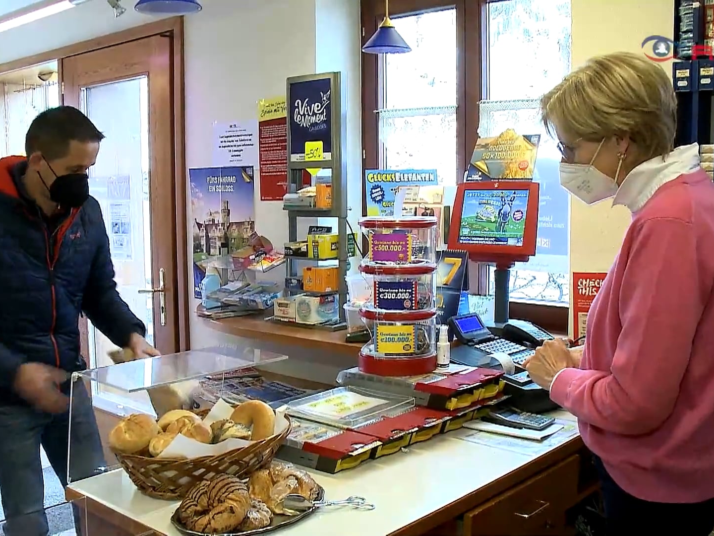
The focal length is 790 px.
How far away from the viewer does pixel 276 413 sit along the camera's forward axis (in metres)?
1.77

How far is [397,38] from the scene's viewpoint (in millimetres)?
2747

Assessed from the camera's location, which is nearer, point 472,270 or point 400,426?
point 400,426

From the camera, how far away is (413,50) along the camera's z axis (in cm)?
326

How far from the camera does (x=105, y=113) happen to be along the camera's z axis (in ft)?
14.4

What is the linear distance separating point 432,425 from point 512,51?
5.31 feet

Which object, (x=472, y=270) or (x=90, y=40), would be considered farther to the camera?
(x=90, y=40)

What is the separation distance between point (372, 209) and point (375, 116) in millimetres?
591

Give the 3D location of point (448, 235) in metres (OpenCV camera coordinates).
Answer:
(0.31, -0.11, 2.66)

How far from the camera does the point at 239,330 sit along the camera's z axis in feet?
10.0

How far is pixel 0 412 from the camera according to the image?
2131mm

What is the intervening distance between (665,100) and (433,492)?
2.91ft

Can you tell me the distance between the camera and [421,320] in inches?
88.1

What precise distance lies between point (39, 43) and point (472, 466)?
162 inches

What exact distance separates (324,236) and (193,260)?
3.65 feet

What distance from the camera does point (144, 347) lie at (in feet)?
7.87

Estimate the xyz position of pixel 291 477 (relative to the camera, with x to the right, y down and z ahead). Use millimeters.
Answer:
(-130, 415, 1560)

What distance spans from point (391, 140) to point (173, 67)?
1.23 m

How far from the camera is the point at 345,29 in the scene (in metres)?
3.30

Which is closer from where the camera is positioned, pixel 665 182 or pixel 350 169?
pixel 665 182

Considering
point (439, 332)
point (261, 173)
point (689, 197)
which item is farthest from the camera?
point (261, 173)

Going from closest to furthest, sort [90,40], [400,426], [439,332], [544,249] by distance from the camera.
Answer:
1. [400,426]
2. [439,332]
3. [544,249]
4. [90,40]

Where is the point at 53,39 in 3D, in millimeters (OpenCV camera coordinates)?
(-1801, -1351, 4634)
